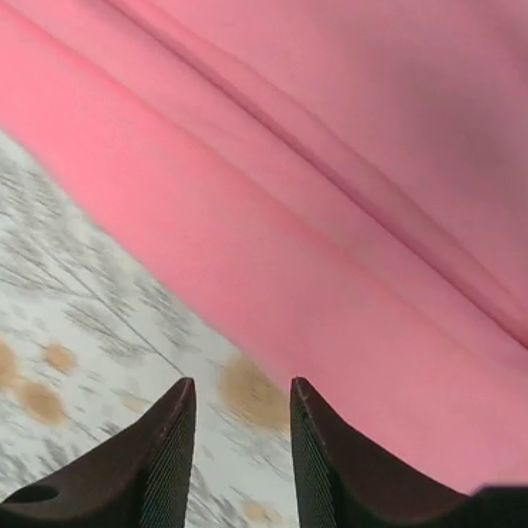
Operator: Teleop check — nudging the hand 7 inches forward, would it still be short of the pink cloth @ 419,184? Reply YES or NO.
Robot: NO
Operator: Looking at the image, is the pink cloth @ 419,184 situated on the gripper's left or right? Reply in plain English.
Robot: With respect to the fingers, the pink cloth @ 419,184 is located on the right.
